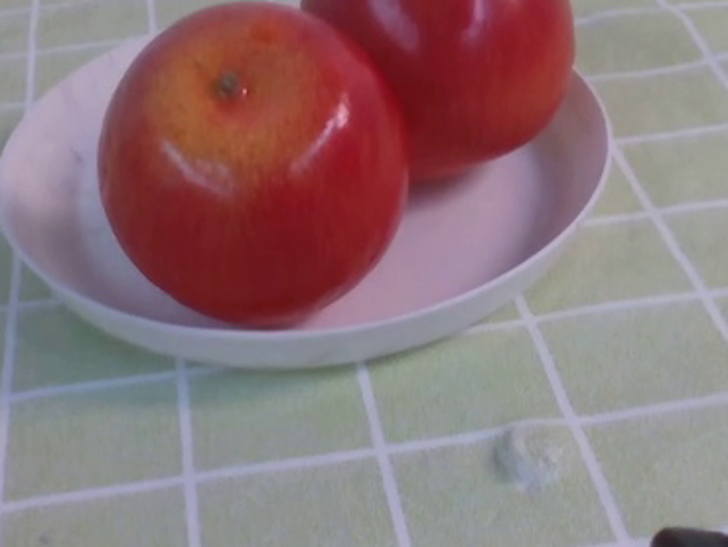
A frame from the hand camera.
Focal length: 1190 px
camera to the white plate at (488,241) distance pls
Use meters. 0.352m
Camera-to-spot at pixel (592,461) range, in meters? 0.288m
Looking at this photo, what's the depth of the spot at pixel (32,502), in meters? 0.287m
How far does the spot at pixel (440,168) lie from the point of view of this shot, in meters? 0.350m
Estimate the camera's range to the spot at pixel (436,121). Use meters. 0.333m
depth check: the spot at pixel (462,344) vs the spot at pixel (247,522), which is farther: the spot at pixel (462,344)
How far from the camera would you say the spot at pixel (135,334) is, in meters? 0.316m
